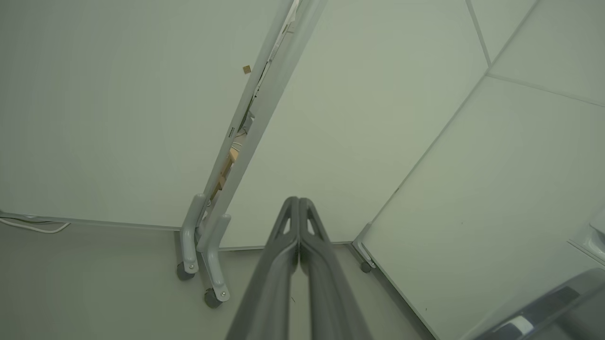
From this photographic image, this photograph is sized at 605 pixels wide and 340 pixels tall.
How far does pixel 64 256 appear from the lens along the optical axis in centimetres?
61.5

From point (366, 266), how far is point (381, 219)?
25.7cm

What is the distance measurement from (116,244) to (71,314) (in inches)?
9.59

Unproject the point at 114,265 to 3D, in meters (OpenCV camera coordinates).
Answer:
(-0.553, 0.240, 0.660)

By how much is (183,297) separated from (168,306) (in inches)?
1.79

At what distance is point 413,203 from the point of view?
1.076 meters

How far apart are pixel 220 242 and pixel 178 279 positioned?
16.1cm

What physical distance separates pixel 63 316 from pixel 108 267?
0.161 meters

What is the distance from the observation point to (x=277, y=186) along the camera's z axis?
0.773 metres

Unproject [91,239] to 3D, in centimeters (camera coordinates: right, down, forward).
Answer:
(-65.6, 17.5, 69.4)

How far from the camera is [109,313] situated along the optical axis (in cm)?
54.8

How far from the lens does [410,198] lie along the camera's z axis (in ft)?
3.574

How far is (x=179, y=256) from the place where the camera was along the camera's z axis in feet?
2.547

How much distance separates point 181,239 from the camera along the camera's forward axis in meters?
0.781

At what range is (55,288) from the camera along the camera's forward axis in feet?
1.771

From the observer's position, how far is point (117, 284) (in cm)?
61.9

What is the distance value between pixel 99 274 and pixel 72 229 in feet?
0.657

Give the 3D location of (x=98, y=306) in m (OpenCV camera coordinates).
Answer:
(-0.508, 0.305, 0.551)
